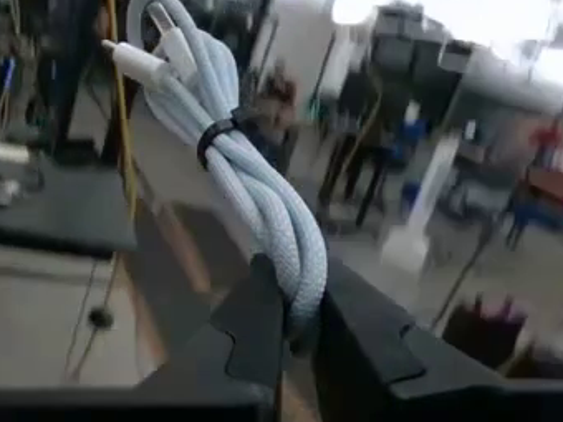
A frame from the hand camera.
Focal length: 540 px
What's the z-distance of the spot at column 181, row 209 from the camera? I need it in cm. 429.9 cm
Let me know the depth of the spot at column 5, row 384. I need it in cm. 187.3 cm
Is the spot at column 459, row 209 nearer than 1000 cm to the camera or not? yes
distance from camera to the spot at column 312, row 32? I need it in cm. 508.8 cm
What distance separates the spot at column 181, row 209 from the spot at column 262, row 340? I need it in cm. 430.4 cm
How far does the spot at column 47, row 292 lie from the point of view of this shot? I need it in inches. 99.1 in
